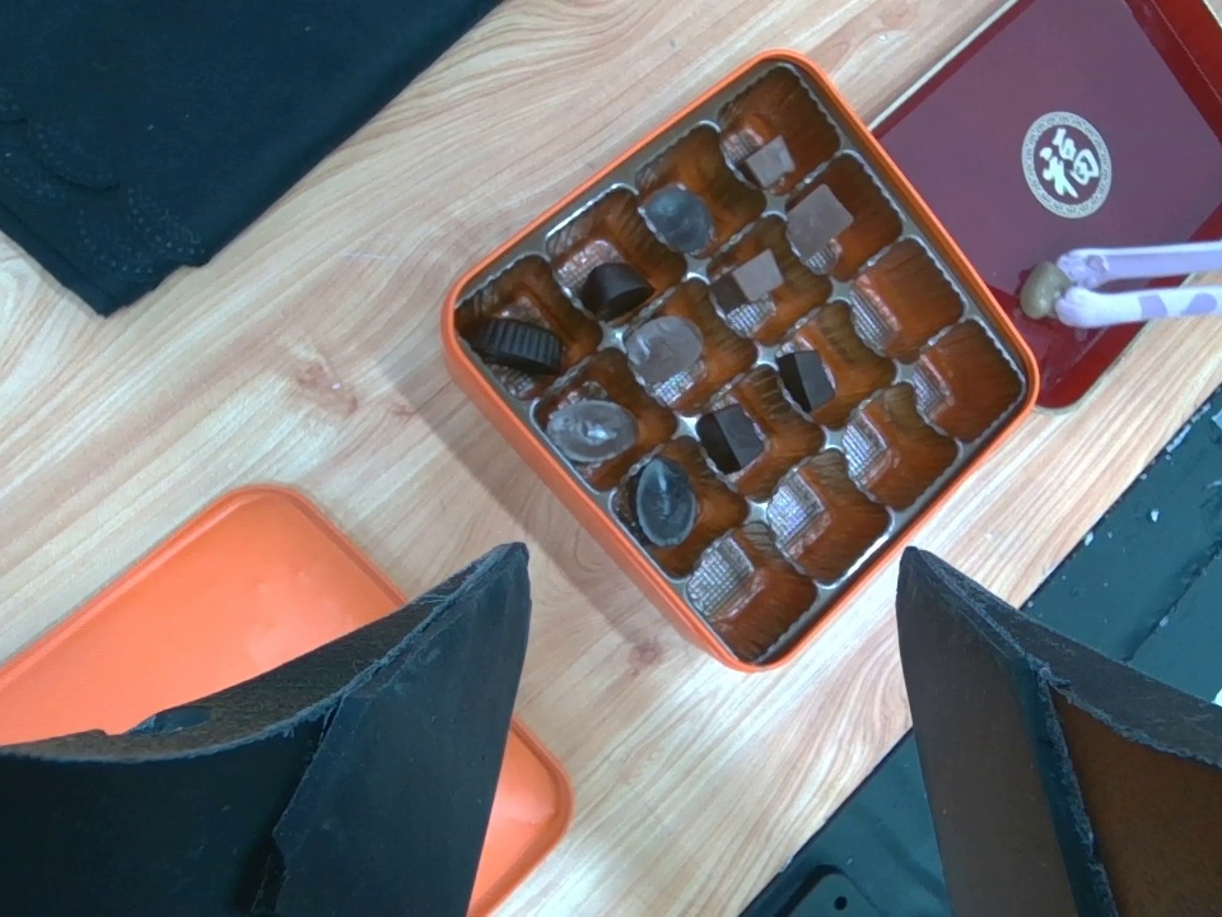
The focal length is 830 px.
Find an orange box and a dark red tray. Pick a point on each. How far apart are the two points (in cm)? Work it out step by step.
Orange box: at (884, 303), depth ≈ 36.1 cm
Dark red tray: at (1132, 65), depth ≈ 44.3 cm
Offset across the image ≈ 21.1 cm
Depth offset = 44.3 - 36.1 = 8.2 cm
Total distance = √(offset across the image² + depth offset²) = √(21.1² + 8.2²) = 22.6 cm
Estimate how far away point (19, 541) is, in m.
0.290
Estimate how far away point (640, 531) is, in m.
0.332
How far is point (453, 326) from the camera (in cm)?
27.9
